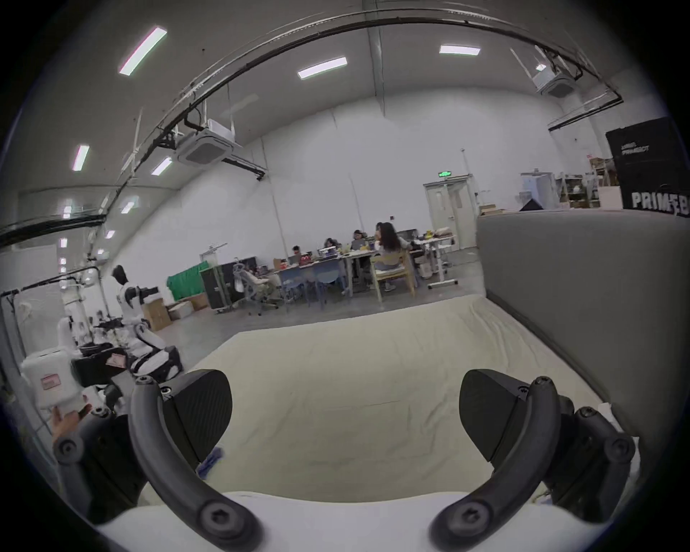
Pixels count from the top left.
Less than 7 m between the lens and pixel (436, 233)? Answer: Yep.
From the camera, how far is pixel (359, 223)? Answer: 5.90 m.
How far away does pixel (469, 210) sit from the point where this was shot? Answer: 5.36 m.
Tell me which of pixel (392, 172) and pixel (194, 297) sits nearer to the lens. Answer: Pixel (392, 172).
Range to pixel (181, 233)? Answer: 7.13 m.
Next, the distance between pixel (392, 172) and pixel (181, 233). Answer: 8.96 m.
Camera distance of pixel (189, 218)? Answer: 6.96 m.
